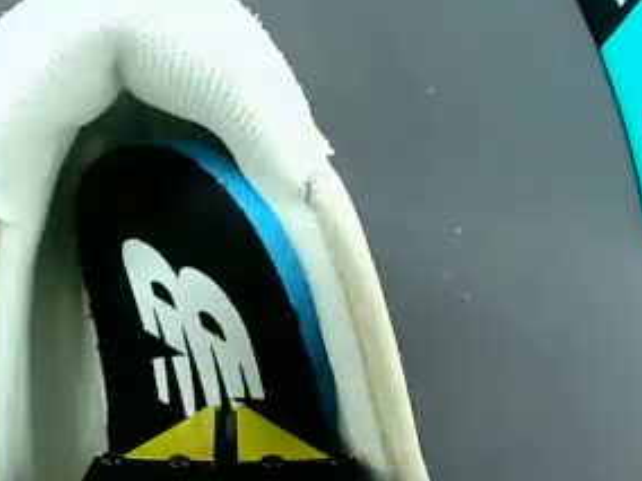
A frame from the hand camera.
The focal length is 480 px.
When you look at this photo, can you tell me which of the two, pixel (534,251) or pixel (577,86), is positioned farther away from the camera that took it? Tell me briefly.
Pixel (577,86) is the more distant one.
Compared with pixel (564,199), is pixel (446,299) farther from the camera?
no
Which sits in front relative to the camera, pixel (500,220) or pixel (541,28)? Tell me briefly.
That would be pixel (500,220).
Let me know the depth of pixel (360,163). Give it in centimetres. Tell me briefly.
Approximately 18.4 cm.
